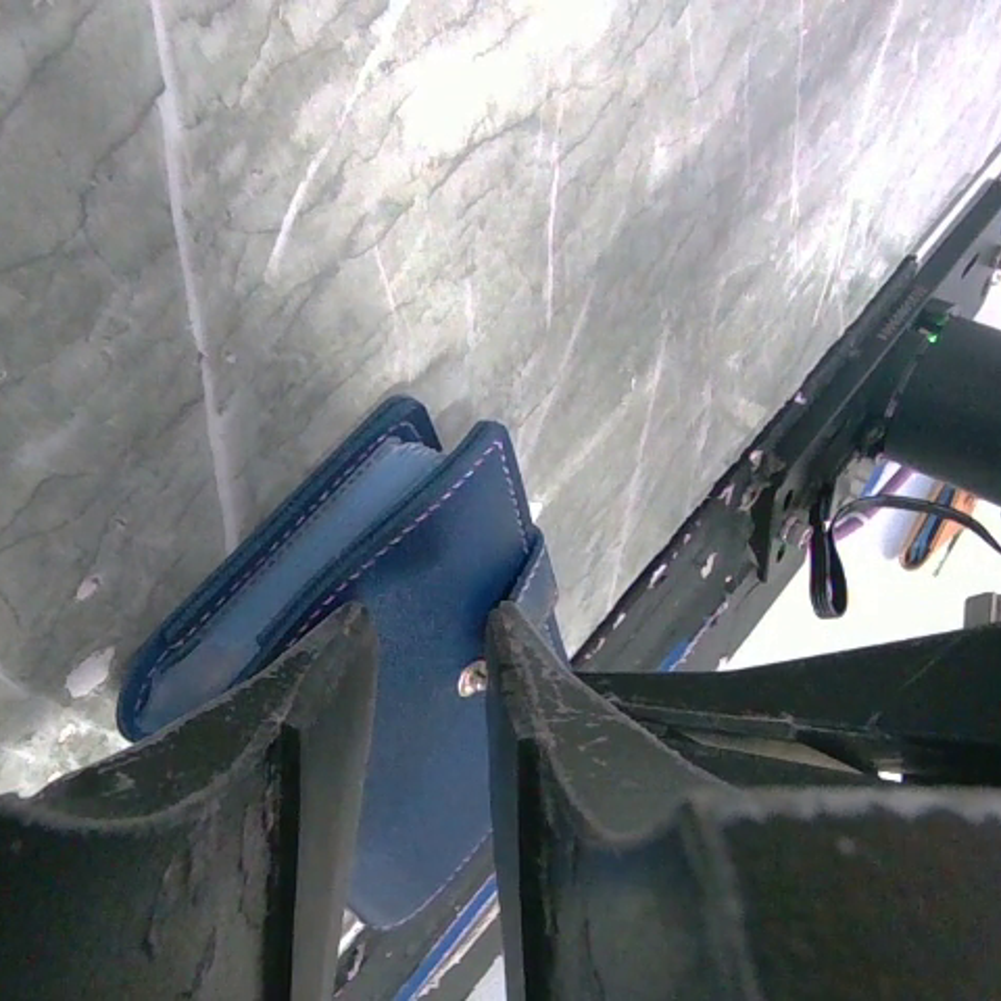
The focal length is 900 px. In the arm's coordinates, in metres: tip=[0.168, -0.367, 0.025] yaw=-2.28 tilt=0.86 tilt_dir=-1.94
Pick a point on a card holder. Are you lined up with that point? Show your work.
Card holder: at (411, 566)
Where the gripper would land if it went straight down: (393, 593)
Error right in the picture ≈ 0.004 m
Error up in the picture ≈ 0.002 m
Picture right, in the arm's axes = (cos(yaw), sin(yaw)) = (cos(-2.28), sin(-2.28)) = (-0.651, -0.759)
Picture up, in the arm's axes = (-sin(yaw), cos(yaw)) = (0.759, -0.651)
Move = error right * picture right + error up * picture up = 0.004 * (-0.651, -0.759) + 0.002 * (0.759, -0.651) = (-0.001, -0.004) m
New position = tip + move = (0.168, -0.367) + (-0.001, -0.004) = (0.167, -0.371) m
Distance to move = sqrt((-0.001)^2 + (-0.004)^2) = 0.004 m
Lined up (within 0.02 m)? 0.004 < 0.02, so yes
